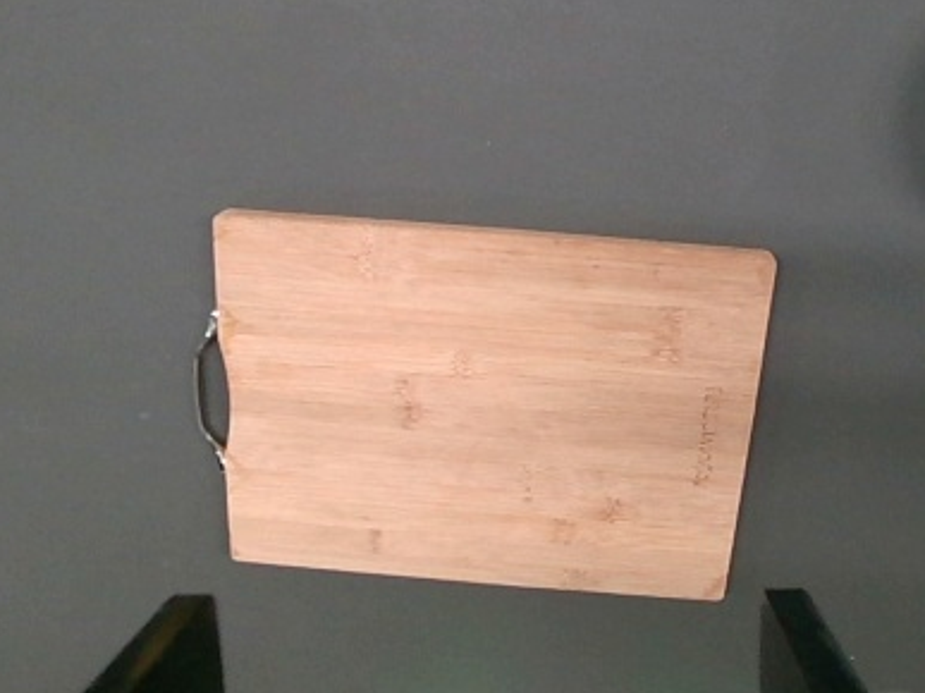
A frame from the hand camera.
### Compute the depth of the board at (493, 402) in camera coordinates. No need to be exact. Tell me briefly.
That's 573 mm.

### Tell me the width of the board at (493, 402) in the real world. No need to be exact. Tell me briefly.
That'd be about 327 mm.

